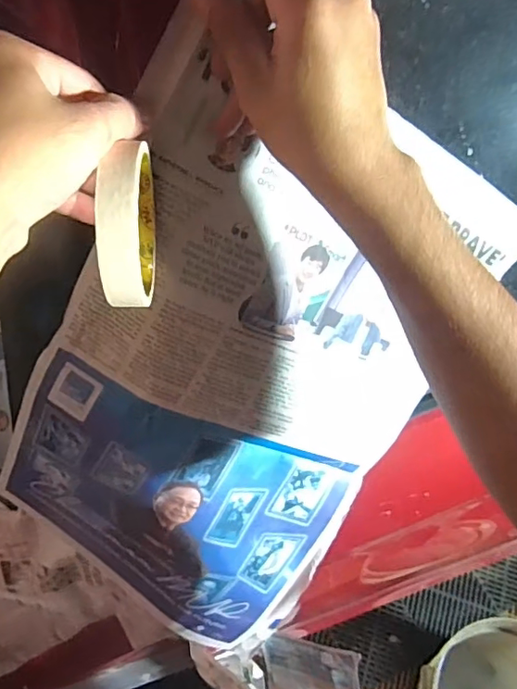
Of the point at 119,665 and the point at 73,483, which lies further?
the point at 119,665

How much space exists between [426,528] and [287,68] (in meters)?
1.06

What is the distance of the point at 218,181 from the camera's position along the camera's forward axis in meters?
0.34

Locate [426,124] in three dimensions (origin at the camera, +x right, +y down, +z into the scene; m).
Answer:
(0.116, -0.152, 0.373)

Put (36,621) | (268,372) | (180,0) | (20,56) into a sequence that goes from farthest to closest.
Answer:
(36,621) > (268,372) > (180,0) > (20,56)

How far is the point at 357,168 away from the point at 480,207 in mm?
192

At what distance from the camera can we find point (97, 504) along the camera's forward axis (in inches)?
20.22

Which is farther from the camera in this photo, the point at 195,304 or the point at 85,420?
the point at 85,420

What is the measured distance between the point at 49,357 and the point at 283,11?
0.28 m

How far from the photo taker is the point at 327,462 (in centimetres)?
49.7

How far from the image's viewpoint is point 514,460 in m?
0.31

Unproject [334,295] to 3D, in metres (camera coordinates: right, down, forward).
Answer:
(0.058, -0.037, 0.413)

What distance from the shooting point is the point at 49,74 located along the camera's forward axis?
256 mm

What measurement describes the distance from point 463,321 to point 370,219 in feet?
0.25

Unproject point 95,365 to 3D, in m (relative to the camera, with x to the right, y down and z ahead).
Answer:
(-0.121, 0.015, 0.401)

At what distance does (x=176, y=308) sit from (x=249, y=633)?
403mm

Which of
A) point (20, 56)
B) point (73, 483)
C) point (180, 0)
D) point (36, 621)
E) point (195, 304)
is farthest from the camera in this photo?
point (36, 621)

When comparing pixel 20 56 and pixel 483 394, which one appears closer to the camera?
pixel 20 56

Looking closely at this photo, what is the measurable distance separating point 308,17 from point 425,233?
0.381ft

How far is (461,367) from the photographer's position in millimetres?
303

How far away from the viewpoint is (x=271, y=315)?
397mm

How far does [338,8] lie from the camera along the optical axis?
24.6cm

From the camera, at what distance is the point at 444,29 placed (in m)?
0.35
